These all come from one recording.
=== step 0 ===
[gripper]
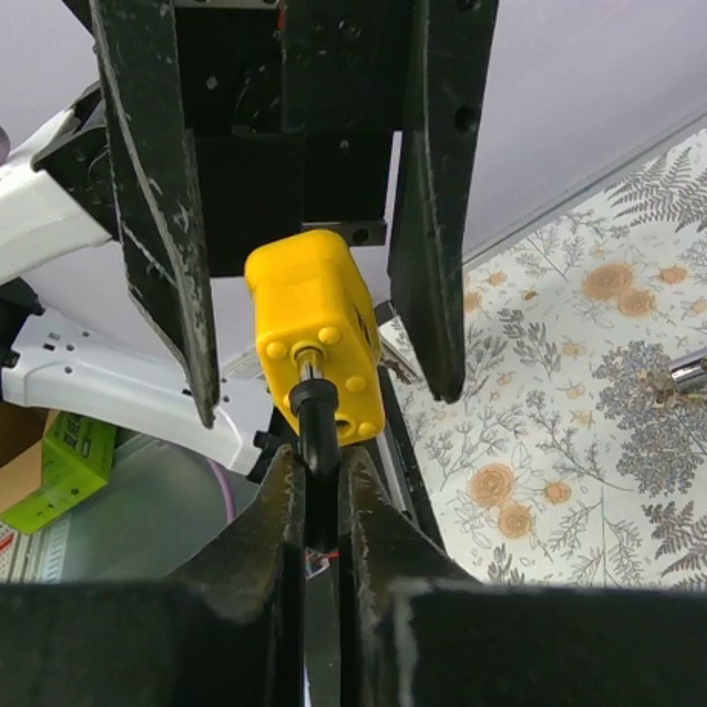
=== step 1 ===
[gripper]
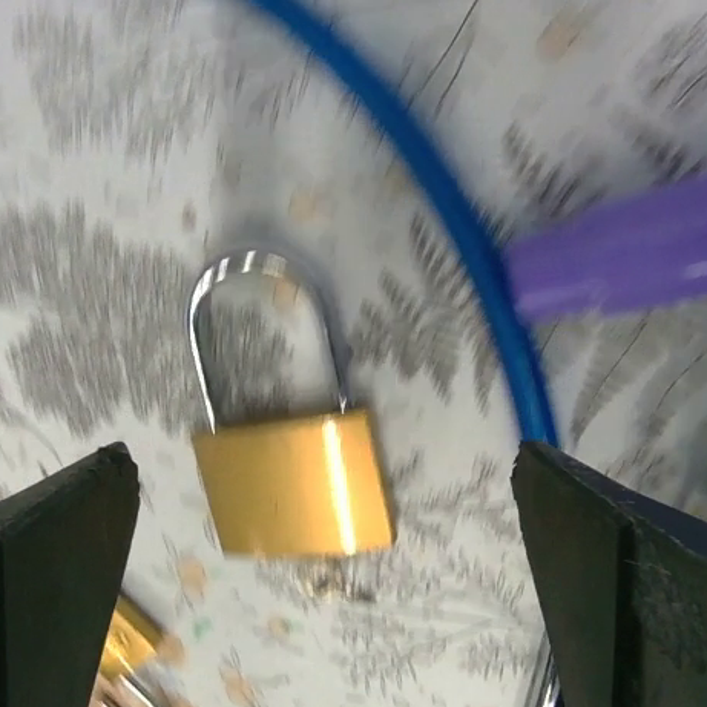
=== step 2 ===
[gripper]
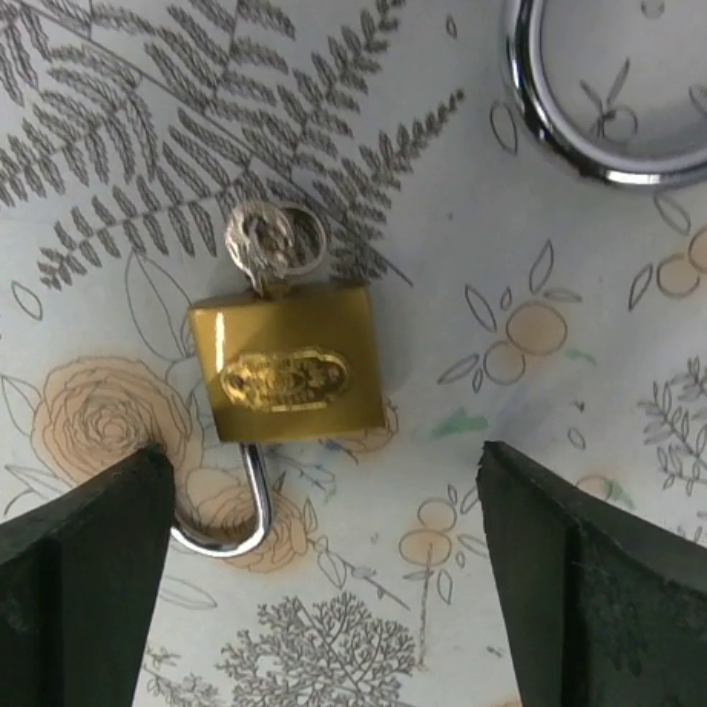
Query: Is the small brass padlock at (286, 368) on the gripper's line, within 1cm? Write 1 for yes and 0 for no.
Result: 0
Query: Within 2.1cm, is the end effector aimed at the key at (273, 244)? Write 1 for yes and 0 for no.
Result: 0
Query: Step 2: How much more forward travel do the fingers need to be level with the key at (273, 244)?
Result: ~2.6cm
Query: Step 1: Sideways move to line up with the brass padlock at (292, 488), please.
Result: Left by 1.2cm
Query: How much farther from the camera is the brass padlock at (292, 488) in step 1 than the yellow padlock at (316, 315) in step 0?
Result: 7.6cm
